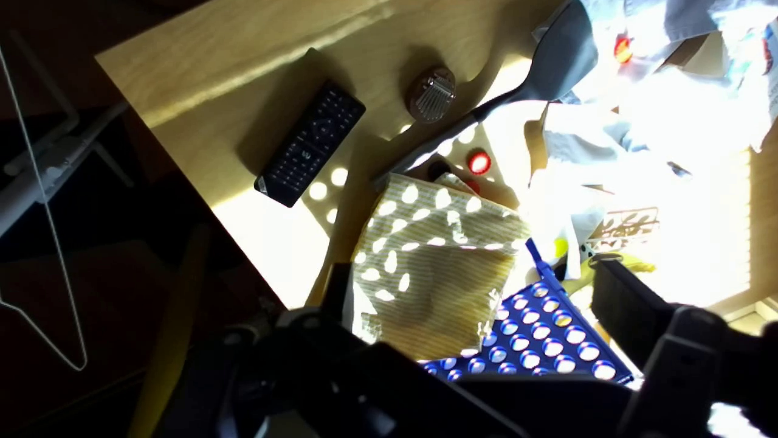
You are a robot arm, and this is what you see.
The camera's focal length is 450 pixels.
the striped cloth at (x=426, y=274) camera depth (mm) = 656
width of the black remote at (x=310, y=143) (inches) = 2.2
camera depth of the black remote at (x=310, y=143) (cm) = 51.9
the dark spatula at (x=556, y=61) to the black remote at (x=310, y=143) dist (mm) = 297
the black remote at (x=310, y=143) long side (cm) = 15.8
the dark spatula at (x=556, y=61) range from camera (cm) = 50.7
